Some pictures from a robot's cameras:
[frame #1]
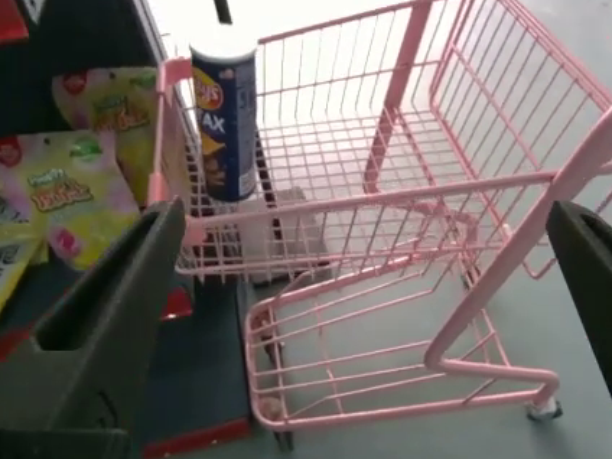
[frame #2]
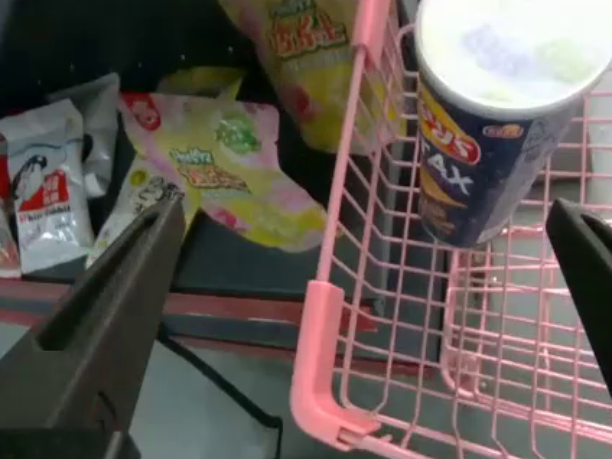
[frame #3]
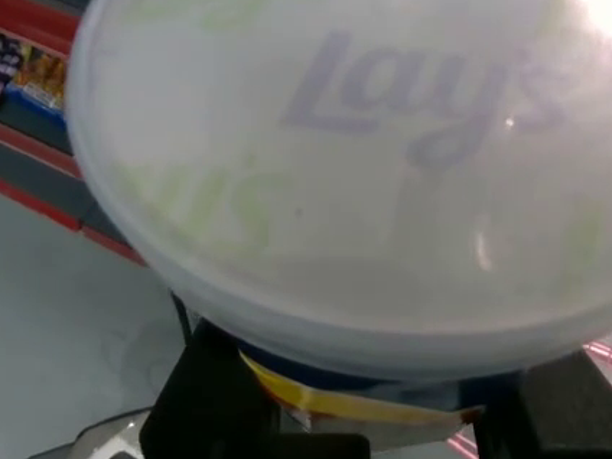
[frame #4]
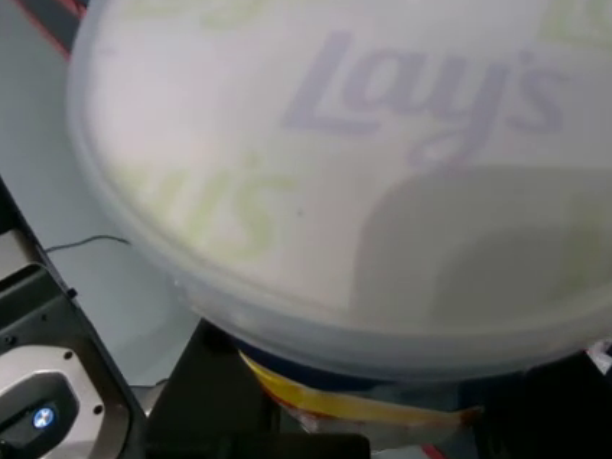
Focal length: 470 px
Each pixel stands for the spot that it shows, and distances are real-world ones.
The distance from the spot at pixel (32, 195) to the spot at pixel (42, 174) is 79 mm.
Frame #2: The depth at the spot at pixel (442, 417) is 892 mm.
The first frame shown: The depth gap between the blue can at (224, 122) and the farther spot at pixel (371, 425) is 536 mm.
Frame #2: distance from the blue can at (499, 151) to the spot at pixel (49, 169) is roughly 612 mm
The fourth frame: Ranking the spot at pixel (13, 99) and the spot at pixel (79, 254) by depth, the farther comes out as the spot at pixel (13, 99).
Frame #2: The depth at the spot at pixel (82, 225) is 627 mm.
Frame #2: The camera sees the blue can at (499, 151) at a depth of 198 mm.
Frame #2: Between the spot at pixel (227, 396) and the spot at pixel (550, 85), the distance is 1076 mm.
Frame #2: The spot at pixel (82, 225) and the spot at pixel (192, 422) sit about 682 mm from each other.
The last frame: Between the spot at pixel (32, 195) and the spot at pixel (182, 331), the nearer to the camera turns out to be the spot at pixel (182, 331).
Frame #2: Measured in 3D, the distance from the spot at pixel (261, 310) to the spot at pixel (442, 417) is 542 mm.
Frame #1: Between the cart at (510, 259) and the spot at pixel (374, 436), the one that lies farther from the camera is the spot at pixel (374, 436).
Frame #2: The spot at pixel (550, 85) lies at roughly 164 mm from the camera.
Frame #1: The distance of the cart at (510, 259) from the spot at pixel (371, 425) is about 709 mm.
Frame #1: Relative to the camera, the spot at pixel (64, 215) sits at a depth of 624 mm.
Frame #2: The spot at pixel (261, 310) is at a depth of 536 mm.
